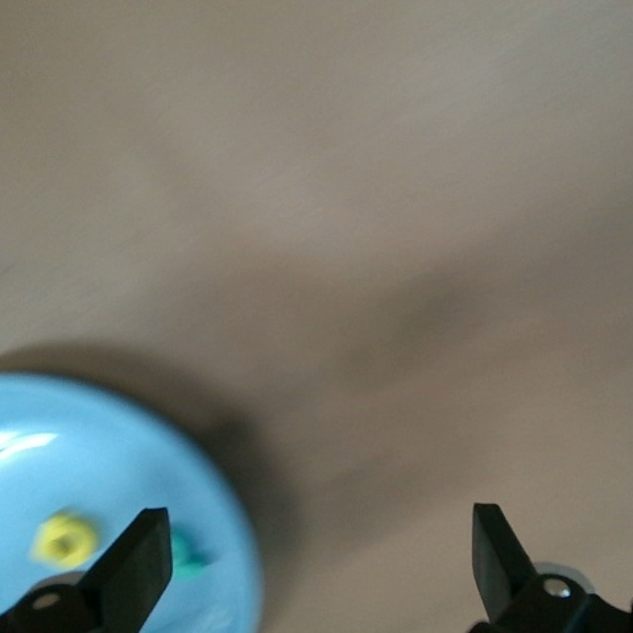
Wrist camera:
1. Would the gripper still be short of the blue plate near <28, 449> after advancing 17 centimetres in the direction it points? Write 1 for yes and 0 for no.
0
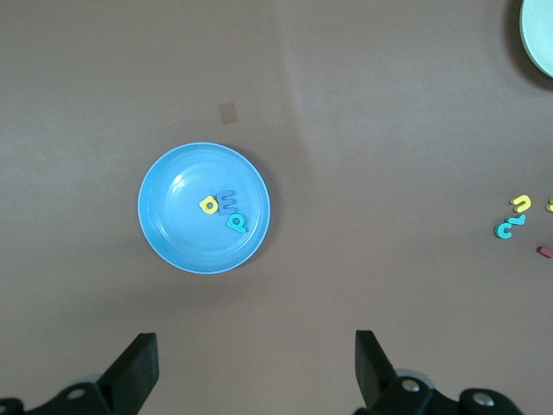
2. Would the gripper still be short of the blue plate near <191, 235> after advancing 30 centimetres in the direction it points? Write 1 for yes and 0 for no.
1
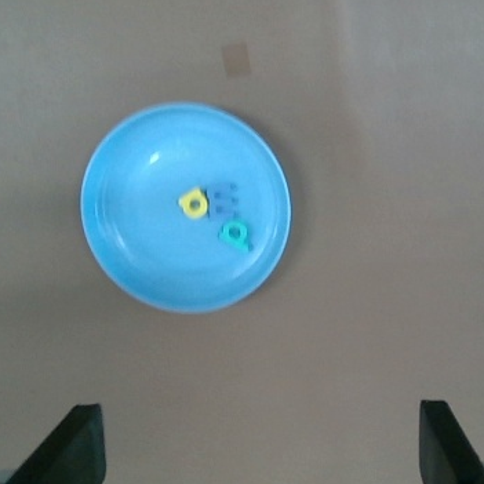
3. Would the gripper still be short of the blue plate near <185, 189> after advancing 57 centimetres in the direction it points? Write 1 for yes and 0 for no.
0
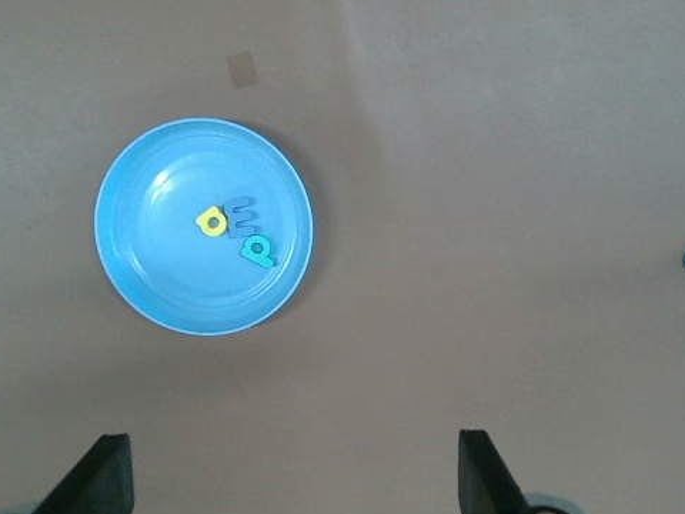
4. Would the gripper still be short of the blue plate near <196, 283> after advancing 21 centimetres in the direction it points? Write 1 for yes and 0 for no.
1
